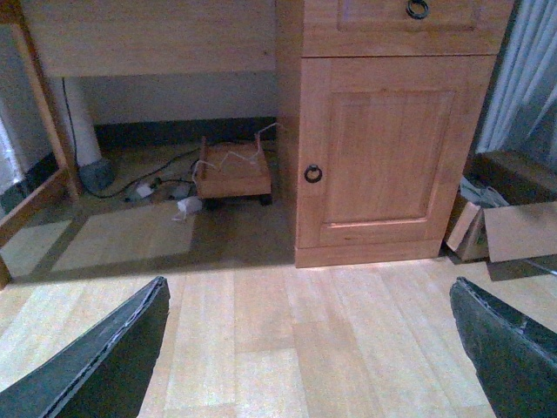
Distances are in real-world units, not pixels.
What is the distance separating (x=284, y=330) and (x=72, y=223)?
2.820ft

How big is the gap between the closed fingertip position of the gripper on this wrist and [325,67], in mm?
676

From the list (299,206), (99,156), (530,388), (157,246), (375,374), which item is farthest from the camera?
(99,156)

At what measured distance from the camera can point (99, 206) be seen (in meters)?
1.279

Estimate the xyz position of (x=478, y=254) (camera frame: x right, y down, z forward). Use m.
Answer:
(0.524, 0.109, 0.904)

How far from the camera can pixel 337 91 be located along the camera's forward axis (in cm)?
72.1

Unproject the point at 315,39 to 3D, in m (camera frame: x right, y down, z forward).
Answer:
(0.071, -0.335, 0.666)

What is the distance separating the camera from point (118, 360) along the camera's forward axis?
0.243 ft

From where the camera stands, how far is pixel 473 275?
2.953 ft

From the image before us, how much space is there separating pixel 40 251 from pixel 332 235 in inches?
34.45

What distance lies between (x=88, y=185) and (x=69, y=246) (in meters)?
0.400

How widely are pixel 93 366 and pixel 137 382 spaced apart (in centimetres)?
1.9

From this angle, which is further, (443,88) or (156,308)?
(443,88)

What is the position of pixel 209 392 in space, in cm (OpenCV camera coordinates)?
(-13.0, 33.6, 64.6)

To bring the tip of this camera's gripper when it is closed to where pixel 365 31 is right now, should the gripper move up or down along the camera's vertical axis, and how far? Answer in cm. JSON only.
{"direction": "up", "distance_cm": 37.4}

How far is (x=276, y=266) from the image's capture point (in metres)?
0.967

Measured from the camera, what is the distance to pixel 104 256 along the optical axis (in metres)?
1.017

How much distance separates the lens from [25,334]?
75.8 cm

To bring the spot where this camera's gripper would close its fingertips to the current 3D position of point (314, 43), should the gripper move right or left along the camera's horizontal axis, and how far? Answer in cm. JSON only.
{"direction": "right", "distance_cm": 6.2}

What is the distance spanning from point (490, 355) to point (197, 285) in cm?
87.7

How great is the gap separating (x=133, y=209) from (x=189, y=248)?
0.354 metres

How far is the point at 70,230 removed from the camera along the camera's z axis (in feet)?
3.754

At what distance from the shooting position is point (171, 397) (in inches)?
25.09

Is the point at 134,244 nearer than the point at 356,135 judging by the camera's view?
No

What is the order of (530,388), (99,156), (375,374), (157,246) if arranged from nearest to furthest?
(530,388) < (375,374) < (157,246) < (99,156)

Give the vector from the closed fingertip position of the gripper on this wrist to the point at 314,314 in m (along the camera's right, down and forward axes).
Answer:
(0.076, 0.214, 0.707)
